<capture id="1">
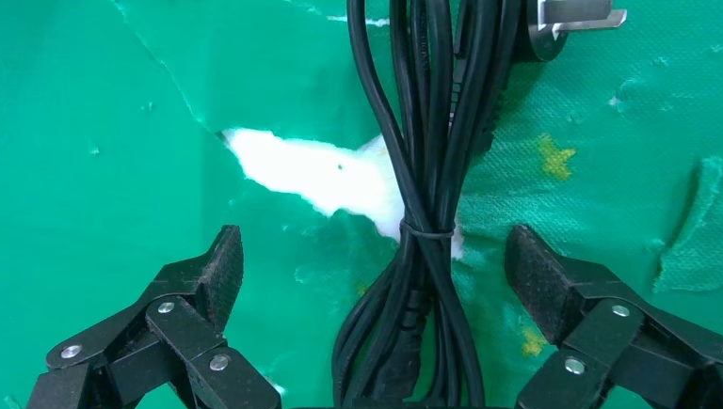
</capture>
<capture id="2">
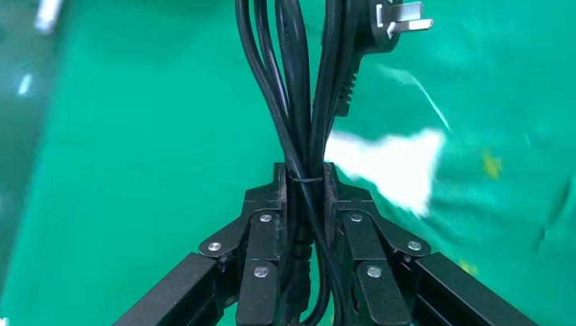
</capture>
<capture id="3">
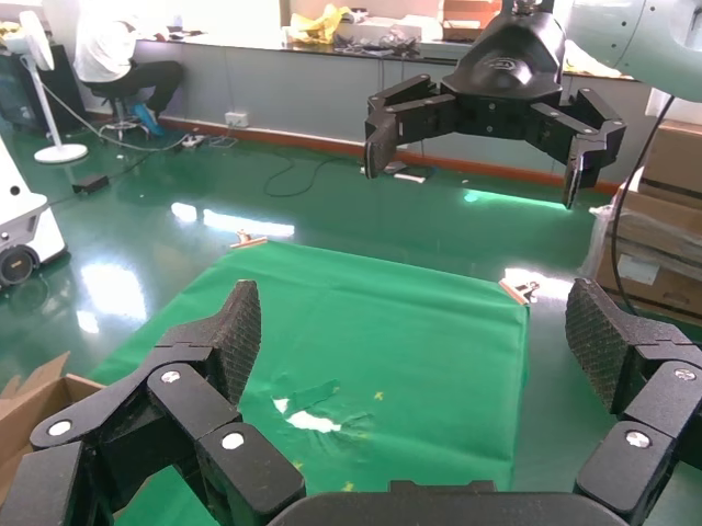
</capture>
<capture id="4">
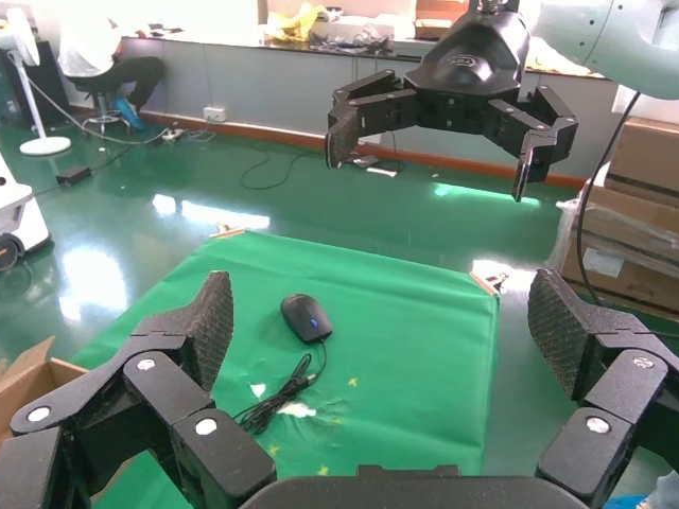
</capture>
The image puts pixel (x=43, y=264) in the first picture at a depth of 0.234 m.
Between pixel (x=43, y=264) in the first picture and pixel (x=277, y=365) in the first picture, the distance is 0.157 m.
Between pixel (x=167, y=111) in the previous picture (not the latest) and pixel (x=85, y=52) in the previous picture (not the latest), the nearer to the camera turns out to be pixel (x=85, y=52) in the previous picture (not the latest).
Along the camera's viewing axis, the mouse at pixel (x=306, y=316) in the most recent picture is 0.725 m out.
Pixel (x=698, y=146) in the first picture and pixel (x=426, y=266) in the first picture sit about 0.101 m from each other.
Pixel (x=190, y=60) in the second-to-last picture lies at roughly 3.704 m from the camera.
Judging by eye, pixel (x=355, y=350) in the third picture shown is 0.721 m from the camera.
